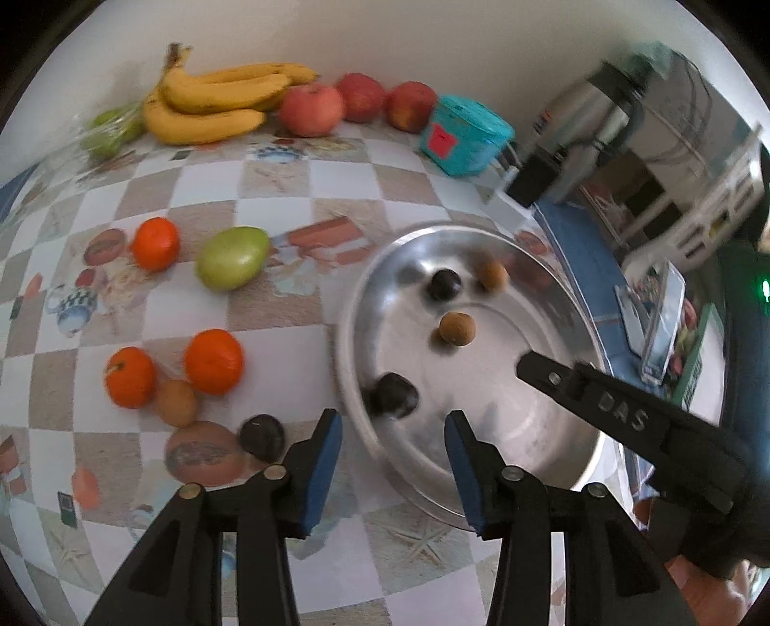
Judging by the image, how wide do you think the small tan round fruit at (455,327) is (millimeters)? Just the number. 26
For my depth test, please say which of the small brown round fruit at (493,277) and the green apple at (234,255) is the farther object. small brown round fruit
